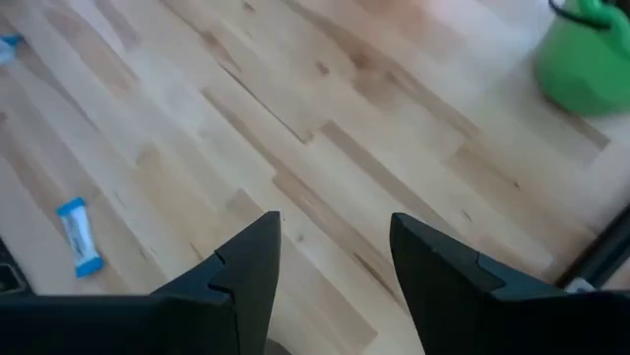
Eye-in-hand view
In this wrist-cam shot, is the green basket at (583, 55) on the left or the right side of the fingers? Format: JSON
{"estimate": "right"}
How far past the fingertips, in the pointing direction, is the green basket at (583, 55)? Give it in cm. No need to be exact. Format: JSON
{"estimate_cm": 18}
